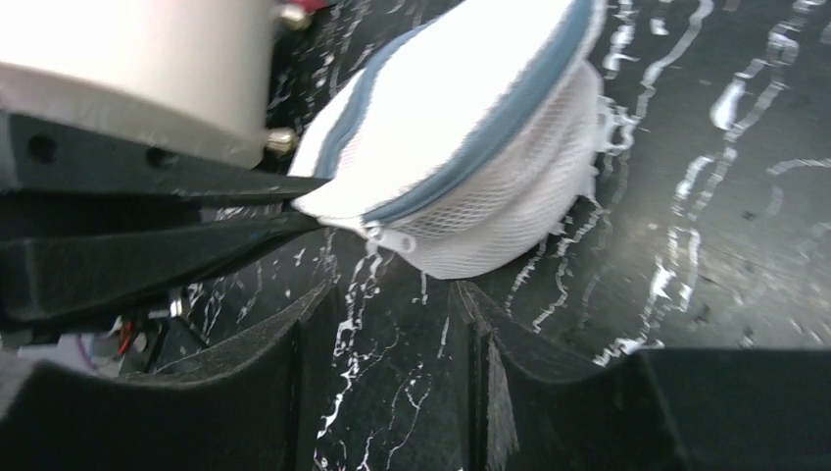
- Which of the big cream cylinder and the laundry bag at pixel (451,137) is closer to the fingertips? Use a full sentence.
- The fingertips lie closer to one of the laundry bag and the big cream cylinder: the laundry bag.
